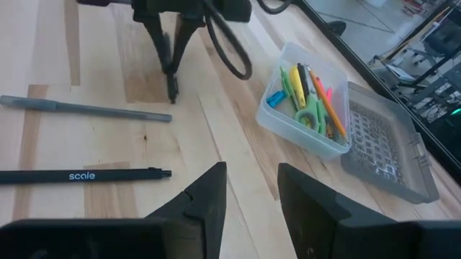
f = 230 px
Answer right or left: where is the orange pencil seen at (320, 92) relative to the black pen seen at (11, 177) in the photo?
Options: left | right
Answer:
right
Is the gripper positioned right of where the grey pen seen at (40, 104) is?
Options: Yes | No
Answer:
Yes
The orange pencil seen at (320, 92) stays put while the black pen seen at (11, 177) is moved to it. Is that move closer to the camera or farther from the camera?
Options: farther | closer
Answer:
farther
